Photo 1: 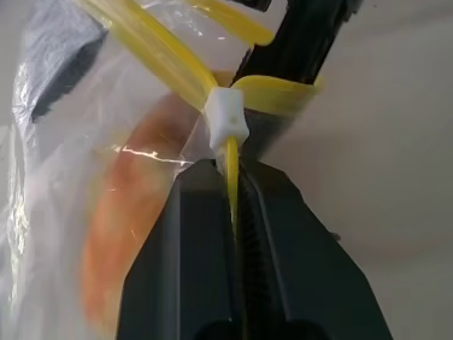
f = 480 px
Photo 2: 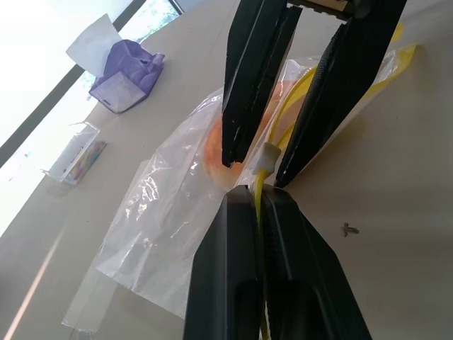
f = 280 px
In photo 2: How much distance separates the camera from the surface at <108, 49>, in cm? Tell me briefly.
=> 47.2 cm, roughly.
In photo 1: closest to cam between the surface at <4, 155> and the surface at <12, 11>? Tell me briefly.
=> The surface at <4, 155> is the nearer one.
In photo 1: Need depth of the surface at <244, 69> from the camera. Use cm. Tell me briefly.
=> Around 14.6 cm.
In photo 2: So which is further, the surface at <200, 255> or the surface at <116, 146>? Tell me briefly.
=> It would be the surface at <116, 146>.
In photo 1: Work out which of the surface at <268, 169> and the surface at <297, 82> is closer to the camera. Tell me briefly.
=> The surface at <268, 169> sits closer.
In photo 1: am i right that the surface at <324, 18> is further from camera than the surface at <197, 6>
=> no
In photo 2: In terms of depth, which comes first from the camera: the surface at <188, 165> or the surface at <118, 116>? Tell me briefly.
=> the surface at <188, 165>
